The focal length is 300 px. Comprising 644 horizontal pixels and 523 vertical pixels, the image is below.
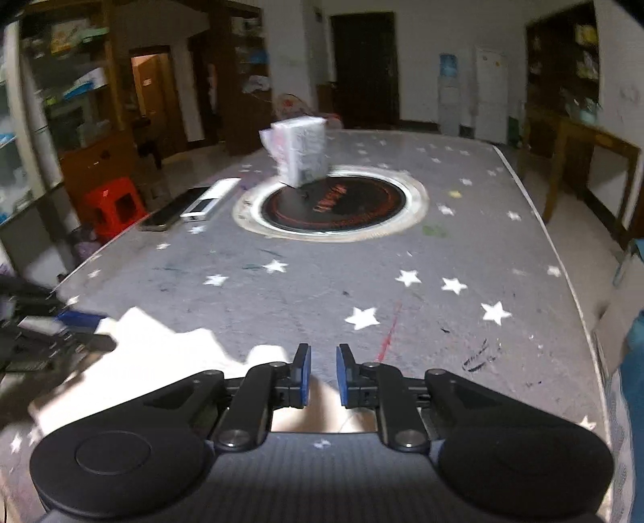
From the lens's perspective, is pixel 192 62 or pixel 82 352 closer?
pixel 82 352

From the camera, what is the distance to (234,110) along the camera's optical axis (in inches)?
130.14

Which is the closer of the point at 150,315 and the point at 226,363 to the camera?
the point at 226,363

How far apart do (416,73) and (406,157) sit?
13.969ft

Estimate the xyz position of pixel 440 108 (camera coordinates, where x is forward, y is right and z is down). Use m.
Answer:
(3.684, 1.780, -2.548)

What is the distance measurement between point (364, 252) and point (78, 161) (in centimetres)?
220.3

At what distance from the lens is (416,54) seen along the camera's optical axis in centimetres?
339.4

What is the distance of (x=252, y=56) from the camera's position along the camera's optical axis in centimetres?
311.0

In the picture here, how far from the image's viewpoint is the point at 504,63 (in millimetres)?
2685

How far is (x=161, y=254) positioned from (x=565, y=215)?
2620 mm

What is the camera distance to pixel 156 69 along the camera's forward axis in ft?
10.985

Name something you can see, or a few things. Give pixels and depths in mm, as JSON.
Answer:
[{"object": "red stool", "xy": [114, 203], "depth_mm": 1595}]

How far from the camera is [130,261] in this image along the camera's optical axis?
374mm

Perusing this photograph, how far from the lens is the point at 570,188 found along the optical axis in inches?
85.61

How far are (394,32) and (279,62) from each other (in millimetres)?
1827

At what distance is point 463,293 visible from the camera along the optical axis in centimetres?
26.6

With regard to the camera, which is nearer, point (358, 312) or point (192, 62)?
point (358, 312)

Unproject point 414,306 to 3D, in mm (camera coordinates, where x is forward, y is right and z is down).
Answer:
(260, 84, 25)
